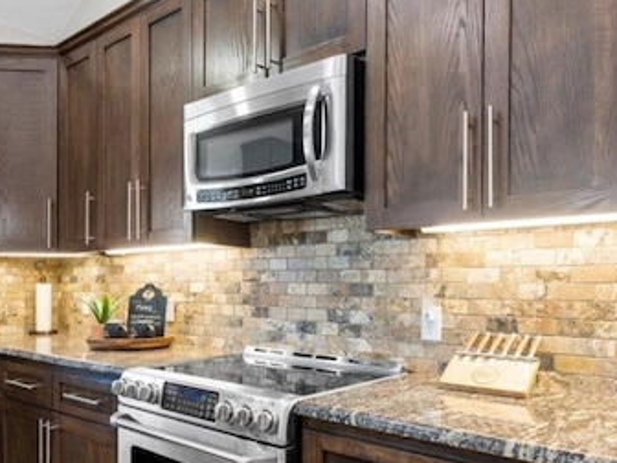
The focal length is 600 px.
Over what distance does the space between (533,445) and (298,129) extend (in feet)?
3.97

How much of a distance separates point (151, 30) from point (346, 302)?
148 cm

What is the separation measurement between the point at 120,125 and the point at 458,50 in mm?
1690

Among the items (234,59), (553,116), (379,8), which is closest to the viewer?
(553,116)

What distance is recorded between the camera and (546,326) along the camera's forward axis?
1826mm

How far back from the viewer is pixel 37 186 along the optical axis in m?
3.12

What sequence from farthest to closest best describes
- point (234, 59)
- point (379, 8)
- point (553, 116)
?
point (234, 59)
point (379, 8)
point (553, 116)

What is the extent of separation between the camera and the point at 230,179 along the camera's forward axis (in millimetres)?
2194

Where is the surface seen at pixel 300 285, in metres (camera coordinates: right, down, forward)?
(-0.04, 0.23, 2.46)

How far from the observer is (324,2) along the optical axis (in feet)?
6.78

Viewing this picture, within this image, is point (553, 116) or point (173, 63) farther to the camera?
point (173, 63)

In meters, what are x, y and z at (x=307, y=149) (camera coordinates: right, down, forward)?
(-0.01, -0.25, 1.90)

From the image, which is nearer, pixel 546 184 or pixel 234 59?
pixel 546 184

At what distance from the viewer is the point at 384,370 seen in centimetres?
203

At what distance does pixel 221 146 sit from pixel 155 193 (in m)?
0.52

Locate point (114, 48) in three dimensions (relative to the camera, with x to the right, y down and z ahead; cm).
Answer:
(-92, -86, 288)

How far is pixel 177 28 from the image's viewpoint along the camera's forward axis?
257cm

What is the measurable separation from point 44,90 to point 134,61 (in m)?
0.74

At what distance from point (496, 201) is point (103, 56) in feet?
6.98

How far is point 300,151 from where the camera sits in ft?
6.48

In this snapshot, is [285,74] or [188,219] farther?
[188,219]

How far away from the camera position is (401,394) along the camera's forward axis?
1663mm

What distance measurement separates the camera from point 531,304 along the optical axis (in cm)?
186
